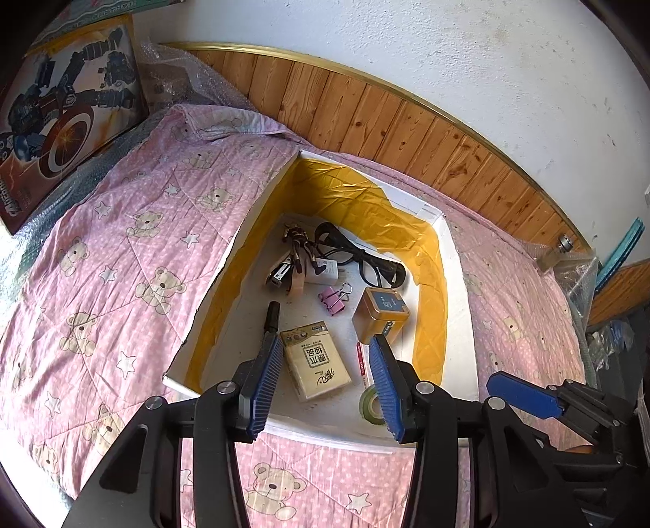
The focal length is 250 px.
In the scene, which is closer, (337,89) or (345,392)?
(345,392)

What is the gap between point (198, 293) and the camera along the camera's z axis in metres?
0.27

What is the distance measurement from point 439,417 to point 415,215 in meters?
0.32

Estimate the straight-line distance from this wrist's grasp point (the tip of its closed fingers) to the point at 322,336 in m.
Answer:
0.14

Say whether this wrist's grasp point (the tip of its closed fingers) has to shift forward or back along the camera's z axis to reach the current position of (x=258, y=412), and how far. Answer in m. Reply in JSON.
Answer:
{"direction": "back", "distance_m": 0.059}

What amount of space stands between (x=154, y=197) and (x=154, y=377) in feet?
0.94

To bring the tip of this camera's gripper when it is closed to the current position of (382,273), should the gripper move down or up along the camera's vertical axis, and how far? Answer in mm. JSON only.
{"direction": "up", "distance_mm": 38}

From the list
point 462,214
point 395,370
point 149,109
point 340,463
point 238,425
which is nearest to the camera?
point 238,425

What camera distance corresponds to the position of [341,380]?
23.9 centimetres

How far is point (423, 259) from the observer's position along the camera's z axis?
1.149 ft

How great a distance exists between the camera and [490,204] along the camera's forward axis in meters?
0.62

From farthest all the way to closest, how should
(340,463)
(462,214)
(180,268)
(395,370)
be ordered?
(462,214) > (180,268) > (340,463) > (395,370)

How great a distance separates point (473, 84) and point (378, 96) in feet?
0.82

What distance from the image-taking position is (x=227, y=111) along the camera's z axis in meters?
0.46

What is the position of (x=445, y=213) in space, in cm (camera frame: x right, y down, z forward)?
(32.4, -16.5, 60.0)

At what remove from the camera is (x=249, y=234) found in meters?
0.24

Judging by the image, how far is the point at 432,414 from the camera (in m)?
0.06

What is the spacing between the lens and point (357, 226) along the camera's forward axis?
1.254 feet

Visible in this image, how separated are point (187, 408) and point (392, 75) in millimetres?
656

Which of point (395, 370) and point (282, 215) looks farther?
point (282, 215)

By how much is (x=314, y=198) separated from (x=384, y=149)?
350 millimetres

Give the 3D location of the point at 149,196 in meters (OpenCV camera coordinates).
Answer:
(-0.287, -0.129, 0.320)

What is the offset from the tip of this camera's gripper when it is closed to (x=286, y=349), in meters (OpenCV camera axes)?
(-0.038, 0.040, 0.111)

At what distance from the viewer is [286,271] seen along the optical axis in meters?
0.30

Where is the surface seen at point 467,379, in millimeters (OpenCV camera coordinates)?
(125, 91, 179)

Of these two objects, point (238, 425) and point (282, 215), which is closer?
point (238, 425)

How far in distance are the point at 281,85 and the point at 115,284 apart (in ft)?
1.82
